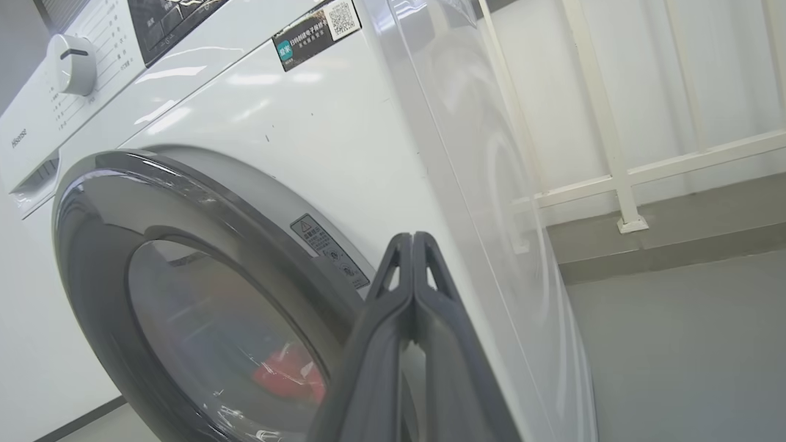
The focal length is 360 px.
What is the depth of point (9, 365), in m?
1.303
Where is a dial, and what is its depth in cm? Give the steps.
Pixel: (70, 63)
Edge pixels: (67, 93), (75, 36)
Span in the image = √((75 − 67)² + (93 − 36)²) = 58 px
Real span ≈ 5.5 cm
Depth = focal length × real span / span in the image = 360 × 5.5 / 58 = 34.1 cm
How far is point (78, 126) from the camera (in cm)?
36.2
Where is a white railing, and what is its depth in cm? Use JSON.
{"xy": [591, 67], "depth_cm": 82.9}
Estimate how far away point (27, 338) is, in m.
1.295
